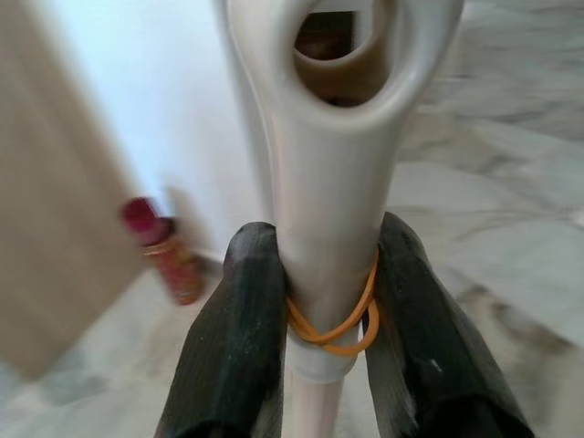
Estimate depth: the surface at (26, 77). The camera sees the surface at (26, 77) at a depth of 77.8 cm.
Under 49 cm from the camera, the surface at (541, 313)? Reply YES or NO. NO
The surface at (505, 293) is how far from the camera? The surface at (505, 293) lies at roughly 93.0 cm from the camera.
